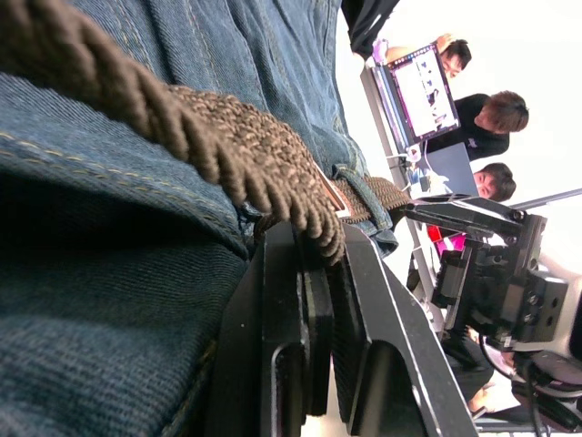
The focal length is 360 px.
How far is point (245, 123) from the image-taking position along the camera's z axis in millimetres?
70

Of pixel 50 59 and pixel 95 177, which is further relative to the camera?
pixel 95 177

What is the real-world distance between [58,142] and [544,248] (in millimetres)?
214

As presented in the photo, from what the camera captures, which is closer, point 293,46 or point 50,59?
point 50,59

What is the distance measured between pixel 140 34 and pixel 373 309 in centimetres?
11.4

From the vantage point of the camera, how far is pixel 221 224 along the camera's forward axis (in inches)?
3.48

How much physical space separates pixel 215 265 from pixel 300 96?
0.18 meters

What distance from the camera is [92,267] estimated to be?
70 mm

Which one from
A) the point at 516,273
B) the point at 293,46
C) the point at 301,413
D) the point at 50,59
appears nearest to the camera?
the point at 50,59

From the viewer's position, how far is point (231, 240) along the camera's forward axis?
0.09 meters

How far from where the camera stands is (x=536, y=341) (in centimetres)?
19.4

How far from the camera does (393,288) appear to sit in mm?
65

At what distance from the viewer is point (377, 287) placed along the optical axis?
0.211 feet

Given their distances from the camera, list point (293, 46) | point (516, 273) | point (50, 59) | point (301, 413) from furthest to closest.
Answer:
point (293, 46)
point (516, 273)
point (301, 413)
point (50, 59)

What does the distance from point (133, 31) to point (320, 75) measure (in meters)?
0.22

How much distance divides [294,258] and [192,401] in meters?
0.03

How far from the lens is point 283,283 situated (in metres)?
0.07

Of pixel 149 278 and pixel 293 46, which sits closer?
pixel 149 278

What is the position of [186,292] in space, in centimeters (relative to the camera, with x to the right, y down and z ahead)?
(-2.1, 1.6, 7.6)

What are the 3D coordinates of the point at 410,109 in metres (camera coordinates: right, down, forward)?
(0.443, -0.392, 1.286)

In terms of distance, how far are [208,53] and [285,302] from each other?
127mm

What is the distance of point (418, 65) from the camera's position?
4.090 ft

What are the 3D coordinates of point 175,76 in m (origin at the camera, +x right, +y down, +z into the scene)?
(-0.040, -0.050, 0.125)
